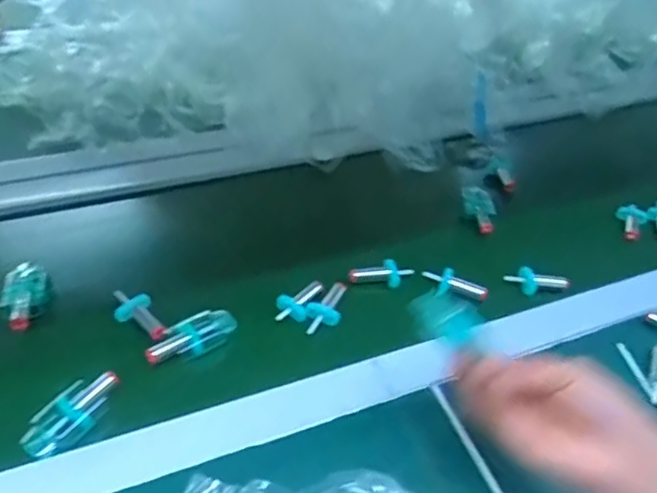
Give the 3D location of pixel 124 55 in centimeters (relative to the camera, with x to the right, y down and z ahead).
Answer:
(-25.5, -23.9, 71.1)

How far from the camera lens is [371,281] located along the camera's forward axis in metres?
0.580

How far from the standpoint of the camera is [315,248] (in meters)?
0.915

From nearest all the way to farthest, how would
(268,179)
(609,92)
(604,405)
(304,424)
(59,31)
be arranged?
(604,405) → (304,424) → (59,31) → (268,179) → (609,92)

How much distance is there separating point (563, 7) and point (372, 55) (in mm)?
448

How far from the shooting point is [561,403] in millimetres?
381

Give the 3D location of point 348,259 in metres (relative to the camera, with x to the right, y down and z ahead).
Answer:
(0.032, 0.021, 0.907)

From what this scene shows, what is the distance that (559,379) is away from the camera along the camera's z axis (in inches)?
15.22

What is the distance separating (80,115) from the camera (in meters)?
0.715

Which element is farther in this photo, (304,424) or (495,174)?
(495,174)

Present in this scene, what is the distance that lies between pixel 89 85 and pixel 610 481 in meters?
0.701

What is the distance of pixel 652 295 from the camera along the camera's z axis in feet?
1.933

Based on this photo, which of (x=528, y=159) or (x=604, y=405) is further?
(x=528, y=159)

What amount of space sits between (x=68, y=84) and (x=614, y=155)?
2.839 ft

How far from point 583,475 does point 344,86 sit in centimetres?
52.4

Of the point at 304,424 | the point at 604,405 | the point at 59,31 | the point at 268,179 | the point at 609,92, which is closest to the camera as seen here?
the point at 604,405

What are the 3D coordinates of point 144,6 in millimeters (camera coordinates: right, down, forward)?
(-224, -292, 692)

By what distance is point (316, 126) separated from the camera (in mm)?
750

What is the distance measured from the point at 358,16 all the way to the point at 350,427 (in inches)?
19.83

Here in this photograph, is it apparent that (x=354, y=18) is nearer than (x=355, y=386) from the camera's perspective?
No

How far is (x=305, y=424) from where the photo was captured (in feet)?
1.525

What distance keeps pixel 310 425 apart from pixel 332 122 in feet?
1.338

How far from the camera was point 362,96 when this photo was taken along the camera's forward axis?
71.6cm
